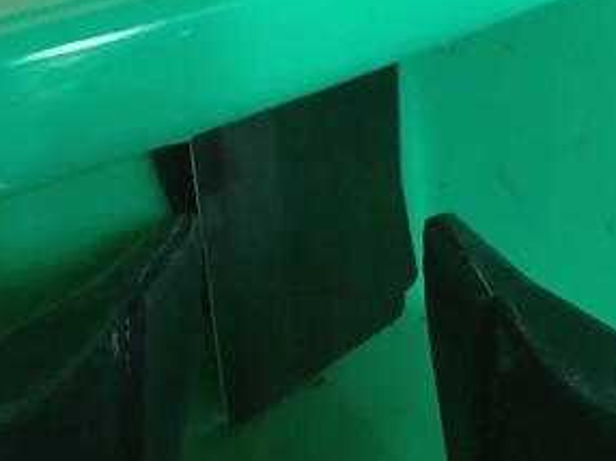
Q: So which is further, point <154, 384> or point <414, 313>?
a: point <154, 384>
b: point <414, 313>
A: b
Q: What's the distance to point <199, 214> from the camera position?
a: 0.145 meters
b: 0.087 meters
A: a
Q: Please give distance of point <154, 384> from point <199, 214>.
a: 0.042 meters
b: 0.089 meters
A: a
